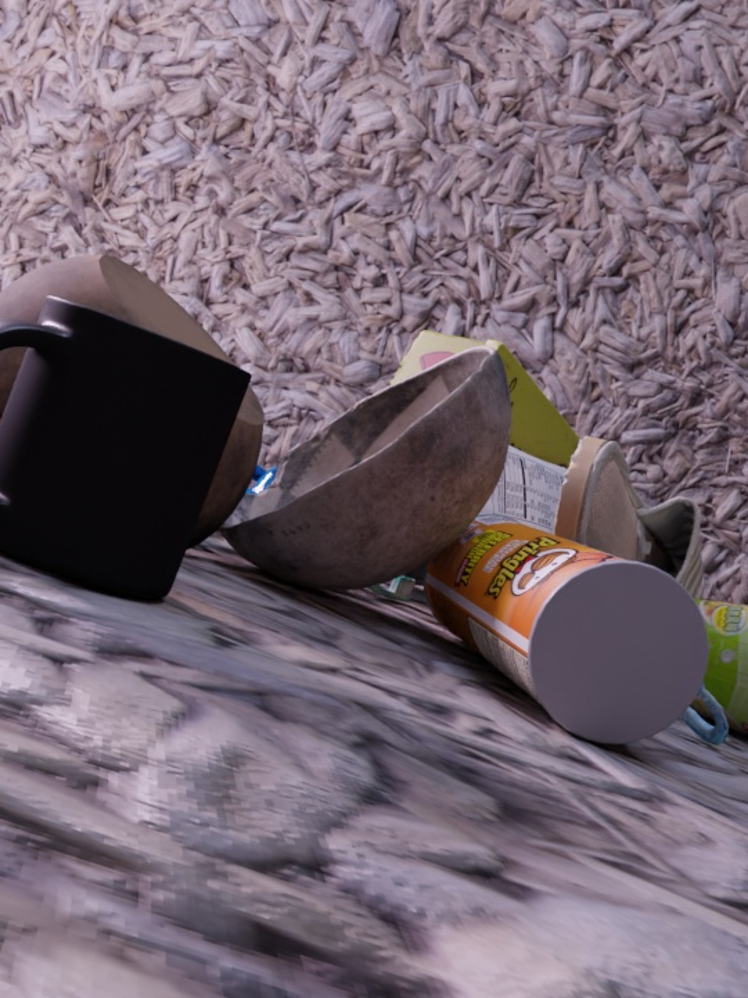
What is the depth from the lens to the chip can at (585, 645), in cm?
61.8
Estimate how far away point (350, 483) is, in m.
0.647
